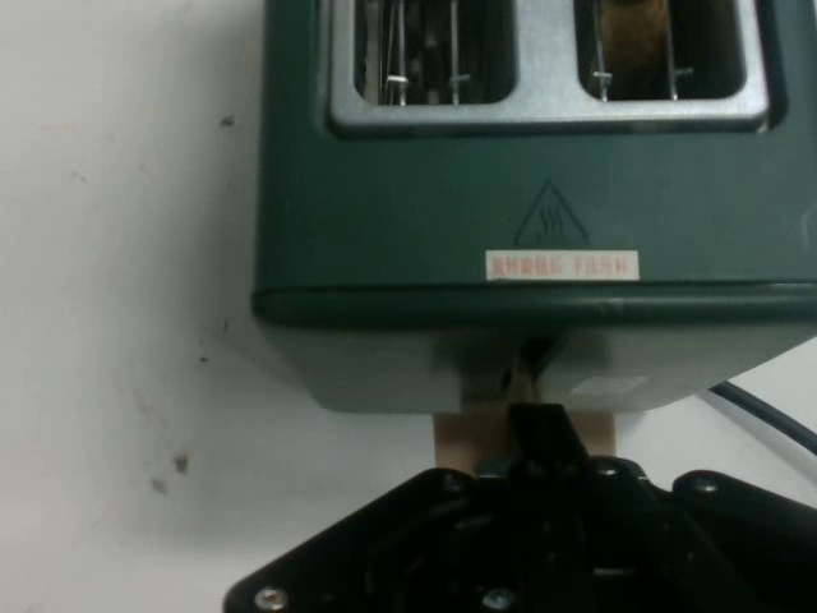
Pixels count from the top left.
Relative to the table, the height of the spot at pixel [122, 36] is 0.0 centimeters.
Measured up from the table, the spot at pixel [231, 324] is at 0.0 centimeters.
